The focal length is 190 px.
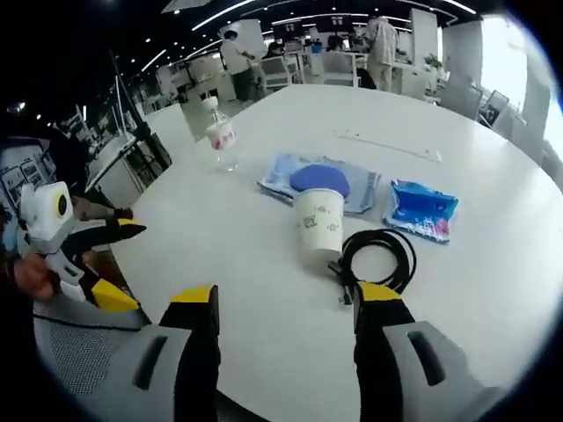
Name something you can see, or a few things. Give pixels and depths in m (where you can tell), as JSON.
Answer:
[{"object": "water bottle", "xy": [221, 134]}, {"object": "paper cup", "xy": [318, 224], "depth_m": 0.215}, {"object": "white round table", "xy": [493, 264]}, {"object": "coiled black cable", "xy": [381, 255]}, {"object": "blue mouse", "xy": [318, 179], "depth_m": 0.324}, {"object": "blue packet", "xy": [421, 209], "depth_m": 0.237}]

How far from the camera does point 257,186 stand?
36.2 cm

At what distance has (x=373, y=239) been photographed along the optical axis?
0.238 metres

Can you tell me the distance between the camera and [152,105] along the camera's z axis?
3825mm

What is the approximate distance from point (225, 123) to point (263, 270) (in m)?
0.290

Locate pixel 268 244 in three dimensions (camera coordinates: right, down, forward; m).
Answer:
(-0.023, 0.054, 0.271)

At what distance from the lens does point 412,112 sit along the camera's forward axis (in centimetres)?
51.9

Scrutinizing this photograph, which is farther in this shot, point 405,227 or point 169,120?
point 169,120

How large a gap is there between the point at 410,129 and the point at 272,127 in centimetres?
43.2

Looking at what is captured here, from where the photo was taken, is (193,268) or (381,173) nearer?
(193,268)

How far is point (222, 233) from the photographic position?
299 millimetres

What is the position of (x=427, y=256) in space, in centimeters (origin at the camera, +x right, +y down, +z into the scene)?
(20.9, 7.1, 20.5)

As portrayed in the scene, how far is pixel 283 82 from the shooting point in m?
2.320

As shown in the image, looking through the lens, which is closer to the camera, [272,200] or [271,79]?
[272,200]

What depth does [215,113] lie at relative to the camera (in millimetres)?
316

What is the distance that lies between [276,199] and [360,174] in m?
0.158

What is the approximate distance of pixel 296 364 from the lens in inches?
6.10

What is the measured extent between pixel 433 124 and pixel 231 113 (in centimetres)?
320.7
